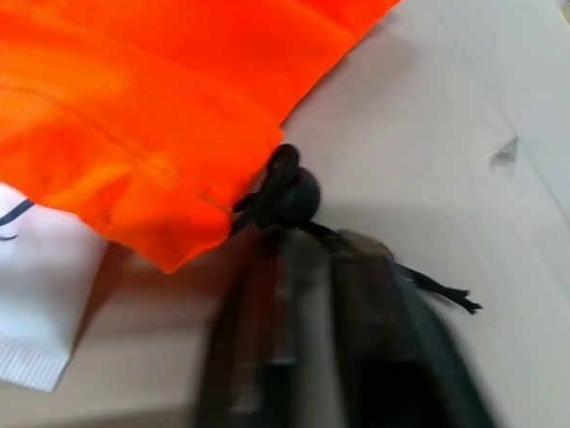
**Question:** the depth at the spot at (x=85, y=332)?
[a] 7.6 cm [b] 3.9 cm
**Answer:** a

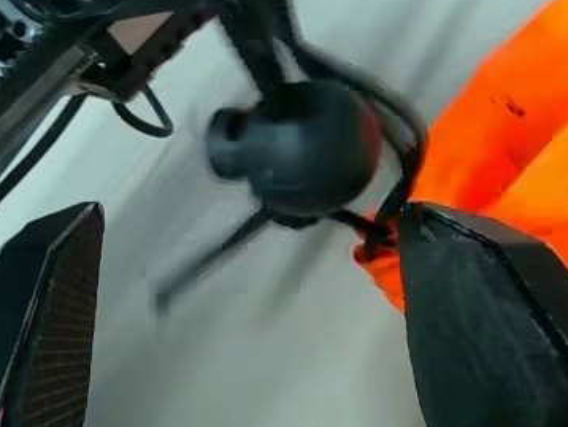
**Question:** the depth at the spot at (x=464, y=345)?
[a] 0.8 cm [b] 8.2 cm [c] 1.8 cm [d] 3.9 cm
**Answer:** b

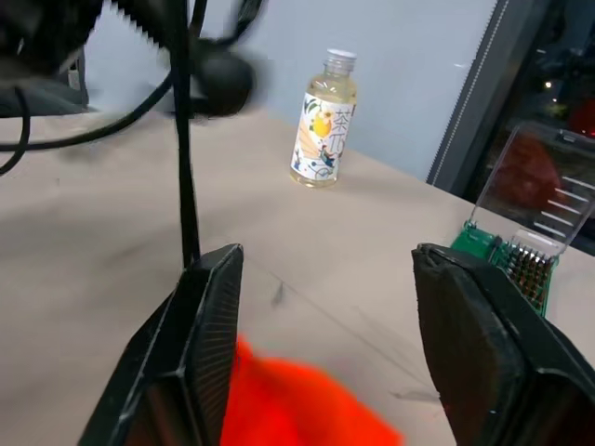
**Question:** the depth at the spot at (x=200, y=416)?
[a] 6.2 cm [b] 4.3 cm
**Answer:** a

